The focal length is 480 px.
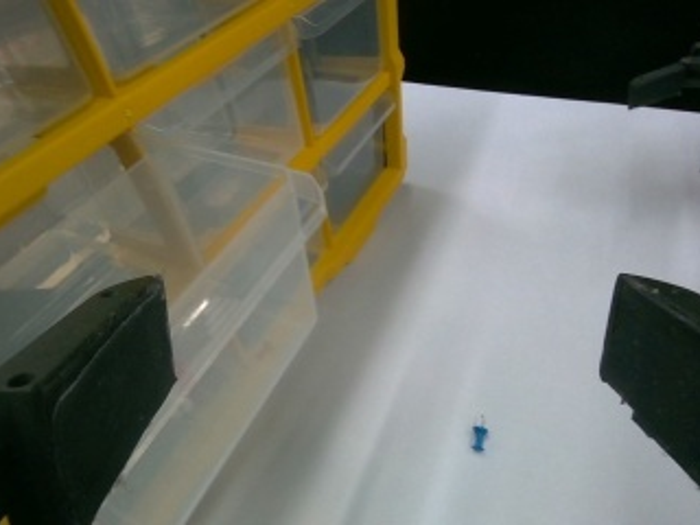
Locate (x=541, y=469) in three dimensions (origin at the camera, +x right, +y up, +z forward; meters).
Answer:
(0.110, -0.119, 0.274)

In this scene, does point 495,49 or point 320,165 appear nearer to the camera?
point 320,165

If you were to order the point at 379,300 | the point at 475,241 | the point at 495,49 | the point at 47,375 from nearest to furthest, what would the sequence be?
the point at 47,375
the point at 379,300
the point at 475,241
the point at 495,49

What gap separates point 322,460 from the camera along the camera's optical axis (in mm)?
286

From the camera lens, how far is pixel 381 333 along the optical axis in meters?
0.349

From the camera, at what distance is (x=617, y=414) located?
0.294 meters

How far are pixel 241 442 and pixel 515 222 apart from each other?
290 mm

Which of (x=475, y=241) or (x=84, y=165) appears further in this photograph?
(x=475, y=241)

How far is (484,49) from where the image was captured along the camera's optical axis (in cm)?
66.7

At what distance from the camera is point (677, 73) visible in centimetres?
36.2

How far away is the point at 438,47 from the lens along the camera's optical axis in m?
0.695

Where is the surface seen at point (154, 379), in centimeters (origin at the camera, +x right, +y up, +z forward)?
(-3.5, -2.1, 8.3)

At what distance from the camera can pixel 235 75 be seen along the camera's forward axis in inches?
8.95

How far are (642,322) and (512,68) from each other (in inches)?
26.65

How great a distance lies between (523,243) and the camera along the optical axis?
0.403 meters

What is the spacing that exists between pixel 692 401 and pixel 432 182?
1.368ft

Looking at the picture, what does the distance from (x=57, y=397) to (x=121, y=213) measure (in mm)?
135

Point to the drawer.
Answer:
(204,287)
